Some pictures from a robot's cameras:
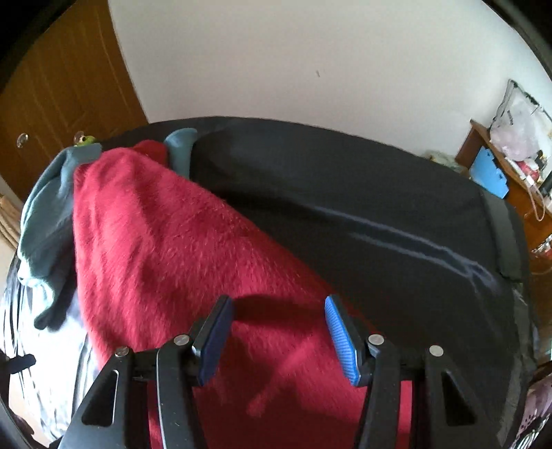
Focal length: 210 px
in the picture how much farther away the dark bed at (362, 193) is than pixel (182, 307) I'd say 12.3 cm.
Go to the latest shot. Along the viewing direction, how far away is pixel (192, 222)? Estimated at 13.4 cm.
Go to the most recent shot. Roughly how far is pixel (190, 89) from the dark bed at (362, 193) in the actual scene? About 120.8 cm, straight-line.
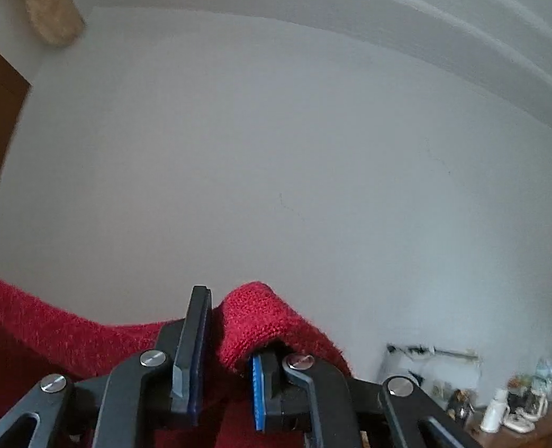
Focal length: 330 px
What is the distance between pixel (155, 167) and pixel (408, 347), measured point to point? Around 171.0 cm, point to point.
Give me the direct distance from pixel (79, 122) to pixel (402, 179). They're about 188.0 cm apart.
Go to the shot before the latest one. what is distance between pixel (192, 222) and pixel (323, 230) Just about 12.3 cm.
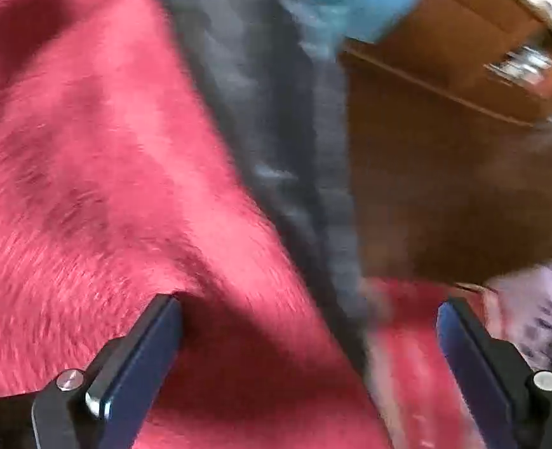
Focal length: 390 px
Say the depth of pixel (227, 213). I'd estimate 14.3 cm.
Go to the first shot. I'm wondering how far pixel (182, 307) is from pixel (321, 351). It's about 7.6 cm.
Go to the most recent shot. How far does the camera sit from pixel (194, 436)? The camera is 11.9 cm from pixel (194, 436).
